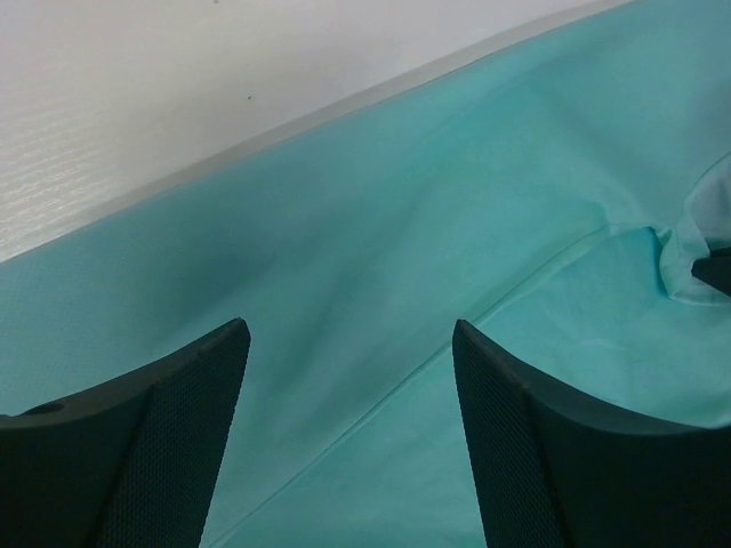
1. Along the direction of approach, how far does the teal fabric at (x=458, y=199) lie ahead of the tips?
Depth-wise, along the approach, the teal fabric at (x=458, y=199) lies in front of the fingers by 9 centimetres.
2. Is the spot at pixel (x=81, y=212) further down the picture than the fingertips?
No.
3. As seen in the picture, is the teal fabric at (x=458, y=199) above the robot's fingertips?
Yes.
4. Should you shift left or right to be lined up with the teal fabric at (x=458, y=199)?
The teal fabric at (x=458, y=199) is positioned to the gripper's right.
